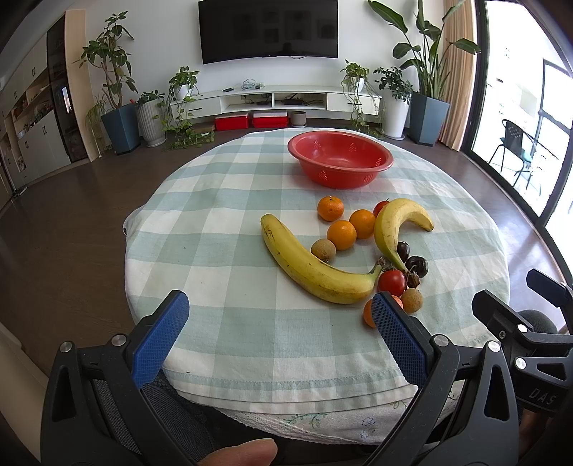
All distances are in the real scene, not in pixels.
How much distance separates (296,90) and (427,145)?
5.036 ft

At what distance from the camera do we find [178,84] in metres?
1.662

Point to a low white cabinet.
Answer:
(279, 99)

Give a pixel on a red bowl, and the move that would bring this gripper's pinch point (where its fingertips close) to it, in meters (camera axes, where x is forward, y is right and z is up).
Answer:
(339, 158), offset (0.338, 0.135, 0.194)

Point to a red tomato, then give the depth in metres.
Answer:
(392, 281), 0.213 metres

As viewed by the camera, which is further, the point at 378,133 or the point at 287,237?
the point at 378,133

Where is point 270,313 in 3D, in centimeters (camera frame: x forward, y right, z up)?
(21.9, -0.9, -8.6)

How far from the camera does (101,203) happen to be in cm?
132.1

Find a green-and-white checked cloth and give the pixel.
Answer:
[222,251]

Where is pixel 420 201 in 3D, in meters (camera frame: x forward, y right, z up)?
(0.356, 0.268, 0.054)

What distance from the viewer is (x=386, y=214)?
25.8 cm

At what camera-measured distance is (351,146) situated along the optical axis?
0.463 m

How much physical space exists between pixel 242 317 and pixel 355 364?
12.3 centimetres

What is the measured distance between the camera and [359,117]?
71.70 inches

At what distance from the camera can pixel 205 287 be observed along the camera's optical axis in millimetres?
243

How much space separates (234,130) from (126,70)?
156.6cm

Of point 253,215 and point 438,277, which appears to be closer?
point 438,277

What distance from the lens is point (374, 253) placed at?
0.904 ft

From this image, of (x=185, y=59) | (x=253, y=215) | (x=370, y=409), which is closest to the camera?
(x=370, y=409)

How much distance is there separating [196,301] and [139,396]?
20.1cm

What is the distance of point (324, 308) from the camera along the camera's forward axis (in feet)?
0.727
